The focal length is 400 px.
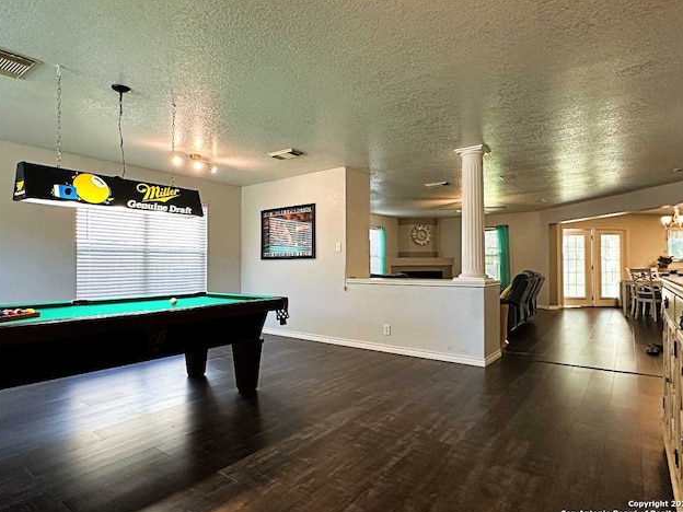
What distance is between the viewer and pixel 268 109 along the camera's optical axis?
3322 mm

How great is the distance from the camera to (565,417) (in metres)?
2.83

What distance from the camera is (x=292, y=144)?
4345 millimetres

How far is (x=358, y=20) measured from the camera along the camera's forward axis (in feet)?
6.89

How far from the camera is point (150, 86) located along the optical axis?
2.88 meters

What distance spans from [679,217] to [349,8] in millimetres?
9533

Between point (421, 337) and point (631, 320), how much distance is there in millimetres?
5315

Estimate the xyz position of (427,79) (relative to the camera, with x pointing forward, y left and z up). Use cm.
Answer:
(278, -60, 124)

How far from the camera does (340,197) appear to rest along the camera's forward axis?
543cm

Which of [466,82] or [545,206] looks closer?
[466,82]

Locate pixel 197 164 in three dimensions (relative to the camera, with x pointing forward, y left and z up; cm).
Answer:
(456, 165, 105)

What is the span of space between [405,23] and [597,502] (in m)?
2.54

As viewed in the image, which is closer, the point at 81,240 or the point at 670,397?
the point at 670,397

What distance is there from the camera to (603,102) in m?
3.16

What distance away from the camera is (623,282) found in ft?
28.0

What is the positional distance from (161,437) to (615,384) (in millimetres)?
3762

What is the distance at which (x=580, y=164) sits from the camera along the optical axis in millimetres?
5191

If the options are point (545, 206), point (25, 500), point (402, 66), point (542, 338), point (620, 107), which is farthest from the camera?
point (545, 206)

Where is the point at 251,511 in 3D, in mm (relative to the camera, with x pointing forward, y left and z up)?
(1778, 404, -1144)

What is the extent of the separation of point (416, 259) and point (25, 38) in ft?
29.5

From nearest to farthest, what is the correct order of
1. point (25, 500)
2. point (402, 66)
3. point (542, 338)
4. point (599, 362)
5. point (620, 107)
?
point (25, 500) → point (402, 66) → point (620, 107) → point (599, 362) → point (542, 338)

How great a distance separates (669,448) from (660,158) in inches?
165

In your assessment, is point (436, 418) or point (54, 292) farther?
point (54, 292)
